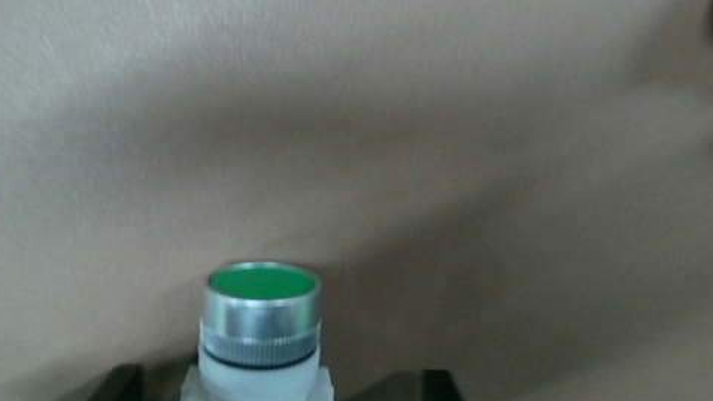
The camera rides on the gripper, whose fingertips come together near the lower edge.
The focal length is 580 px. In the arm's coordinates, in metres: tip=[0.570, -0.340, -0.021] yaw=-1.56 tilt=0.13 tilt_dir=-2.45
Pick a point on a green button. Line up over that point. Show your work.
Green button: at (263, 382)
Going straight down, the gripper lands at: (283, 391)
Error right in the image ≈ -0.004 m
Error up in the image ≈ 0.024 m
Image right, in the arm's axes = (cos(yaw), sin(yaw)) = (cos(-1.56), sin(-1.56)) = (0.011, -1.000)
Image up, in the arm's axes = (-sin(yaw), cos(yaw)) = (1.000, 0.011)
Move = error right × image right + error up × image up = -0.004 × (0.011, -1.000) + 0.024 × (1.000, 0.011) = (0.024, 0.004) m
Target = tip + move = (0.570, -0.340) + (0.024, 0.004) = (0.594, -0.336) m
Length of the move = √(0.024² + 0.004²) = 0.024 m
Lined up already (within 0.02 m)? 0.024 ≥ 0.02, so no
